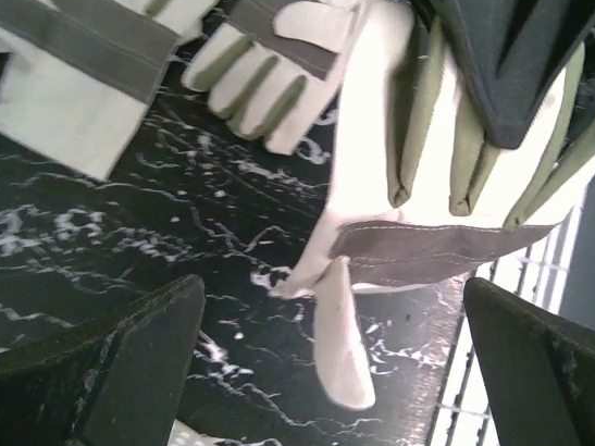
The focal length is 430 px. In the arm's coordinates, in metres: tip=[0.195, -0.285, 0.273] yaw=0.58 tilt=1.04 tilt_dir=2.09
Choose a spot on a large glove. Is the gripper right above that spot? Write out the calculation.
Large glove: pixel (94, 36)
Where the gripper would land: (323, 292)
Offset right in the image ≈ -0.214 m
Offset up in the image ≈ 0.249 m
Image right, in the arm's axes = (cos(yaw), sin(yaw)) = (cos(0.58), sin(0.58)) = (0.836, 0.548)
Image up, in the arm's axes = (-sin(yaw), cos(yaw)) = (-0.548, 0.836)
Move = offset right · image right + offset up · image up = -0.214 · (0.836, 0.548) + 0.249 · (-0.548, 0.836) = (-0.315, 0.091) m
Target = tip + move = (0.195, -0.285) + (-0.315, 0.091) = (-0.120, -0.194) m
Distance to move = √((-0.315)² + 0.091²) = 0.328 m
Lined up (within 0.02 m)? 0.328 ≥ 0.02, so no
